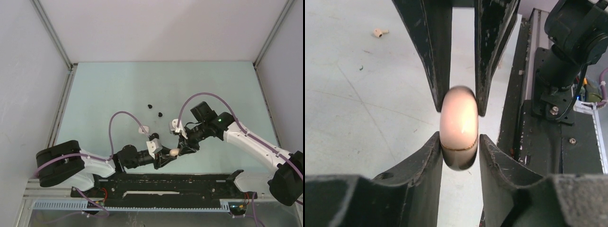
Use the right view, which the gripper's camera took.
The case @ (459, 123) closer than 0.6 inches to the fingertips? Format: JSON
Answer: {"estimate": false}
